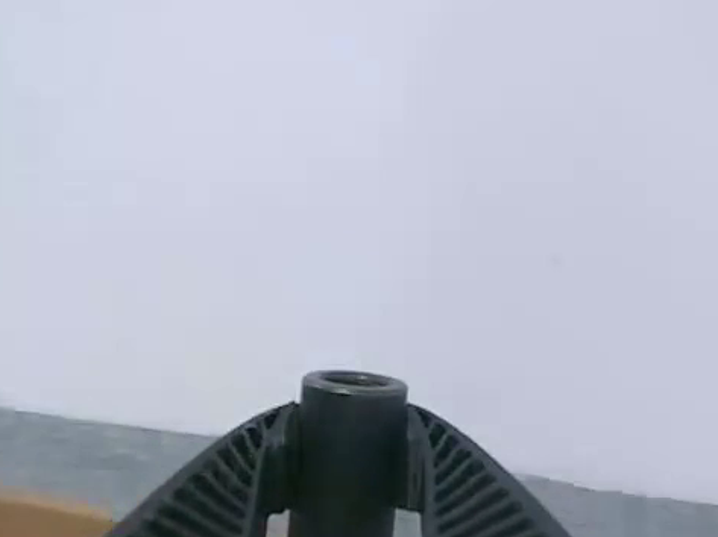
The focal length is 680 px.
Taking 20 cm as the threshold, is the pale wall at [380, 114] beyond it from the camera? yep
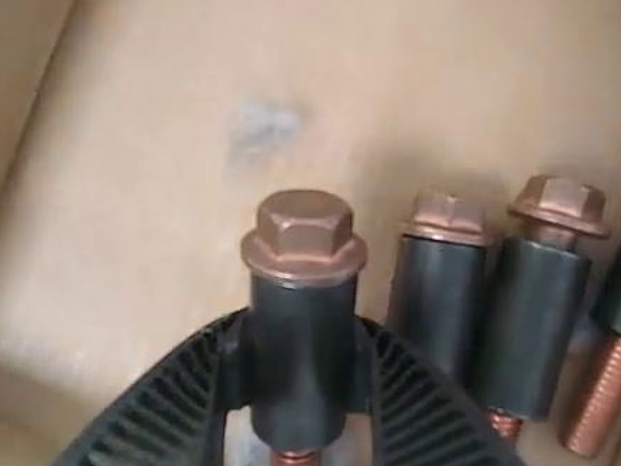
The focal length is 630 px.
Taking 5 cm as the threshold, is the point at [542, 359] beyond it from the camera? yep
